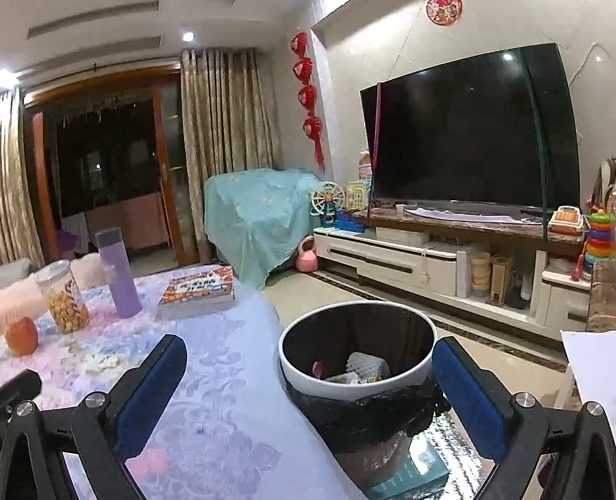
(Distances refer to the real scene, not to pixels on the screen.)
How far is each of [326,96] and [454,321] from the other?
1.80 meters

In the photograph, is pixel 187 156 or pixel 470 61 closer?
pixel 470 61

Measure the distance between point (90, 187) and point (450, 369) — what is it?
4000 mm

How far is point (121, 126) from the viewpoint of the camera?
281.8 centimetres

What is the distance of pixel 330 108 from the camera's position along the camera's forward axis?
208.1 centimetres

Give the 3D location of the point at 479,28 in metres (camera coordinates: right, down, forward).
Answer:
(0.868, -1.127, 0.985)

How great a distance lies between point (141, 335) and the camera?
46.9 centimetres

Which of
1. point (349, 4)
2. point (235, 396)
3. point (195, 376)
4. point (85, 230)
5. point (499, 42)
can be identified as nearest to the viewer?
point (235, 396)

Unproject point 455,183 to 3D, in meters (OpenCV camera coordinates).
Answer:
(0.707, -0.321, 1.265)

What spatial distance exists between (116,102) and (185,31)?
138.6 centimetres

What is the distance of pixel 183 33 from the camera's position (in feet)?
6.27

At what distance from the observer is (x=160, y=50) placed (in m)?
2.06

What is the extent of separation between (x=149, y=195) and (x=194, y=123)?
1.43m

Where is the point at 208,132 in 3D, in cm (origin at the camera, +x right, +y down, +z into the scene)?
(-94.2, -111.9, 253.9)

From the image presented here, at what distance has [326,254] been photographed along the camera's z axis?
2036 millimetres

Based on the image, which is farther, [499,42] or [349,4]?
[349,4]

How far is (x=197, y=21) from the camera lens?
1.79 meters

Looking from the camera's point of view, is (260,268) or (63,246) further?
(63,246)

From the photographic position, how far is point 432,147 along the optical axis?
4.306 feet

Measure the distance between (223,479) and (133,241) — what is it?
3.89m

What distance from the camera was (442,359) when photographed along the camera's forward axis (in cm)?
9.7

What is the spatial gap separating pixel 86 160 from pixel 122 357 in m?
3.58

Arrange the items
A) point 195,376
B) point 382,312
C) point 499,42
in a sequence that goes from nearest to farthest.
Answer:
point 195,376 → point 382,312 → point 499,42
